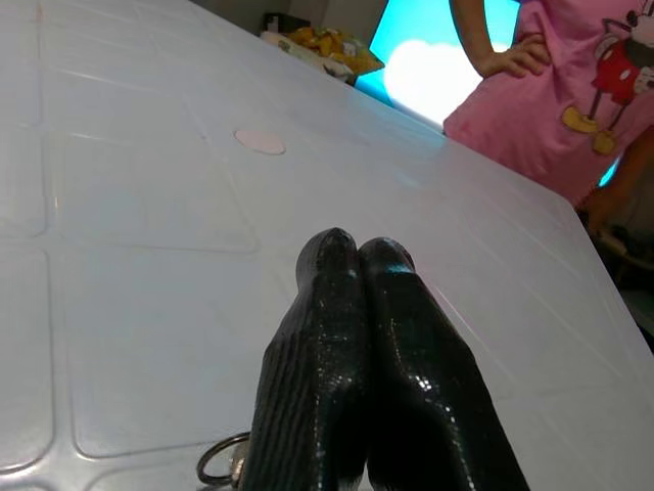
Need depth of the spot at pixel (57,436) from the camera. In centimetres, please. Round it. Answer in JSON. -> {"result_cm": 13}
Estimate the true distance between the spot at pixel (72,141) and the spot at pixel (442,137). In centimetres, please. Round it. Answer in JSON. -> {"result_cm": 56}
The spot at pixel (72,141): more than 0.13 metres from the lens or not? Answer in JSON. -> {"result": true}
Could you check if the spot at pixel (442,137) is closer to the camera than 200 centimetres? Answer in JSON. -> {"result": true}
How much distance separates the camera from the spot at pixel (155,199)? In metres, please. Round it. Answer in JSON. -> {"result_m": 0.25}
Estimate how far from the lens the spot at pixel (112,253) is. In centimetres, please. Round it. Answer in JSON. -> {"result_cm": 20}
